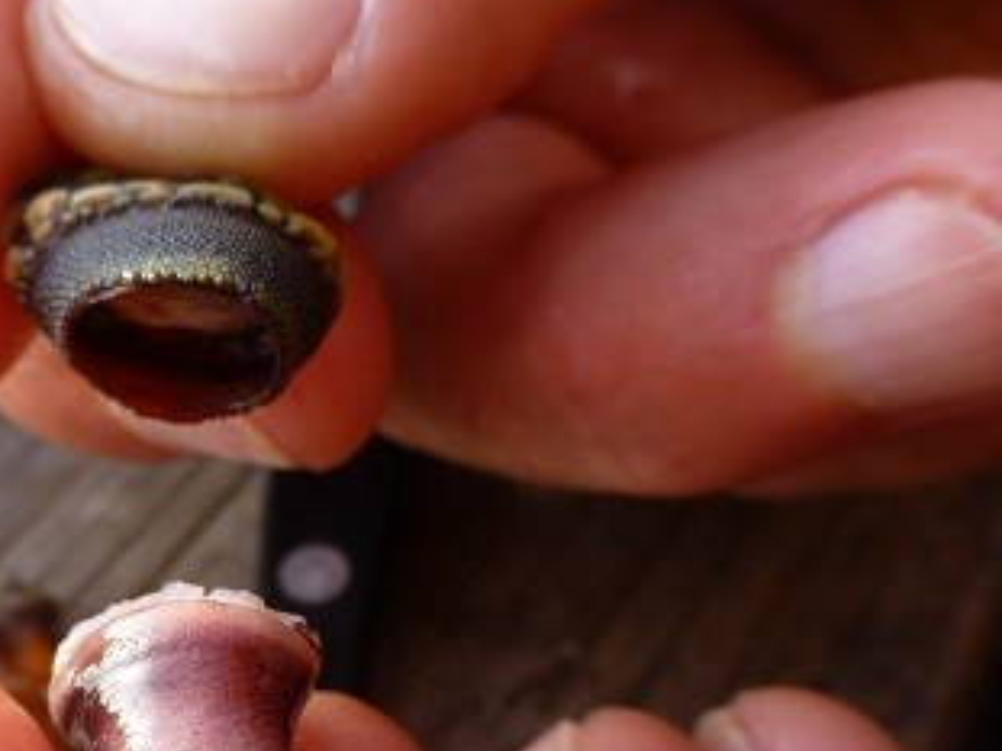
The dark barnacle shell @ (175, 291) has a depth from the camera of 13 cm.
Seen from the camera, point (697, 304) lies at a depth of 16 cm.
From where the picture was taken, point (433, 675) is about 17 cm away.
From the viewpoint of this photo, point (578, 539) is 18 cm away.
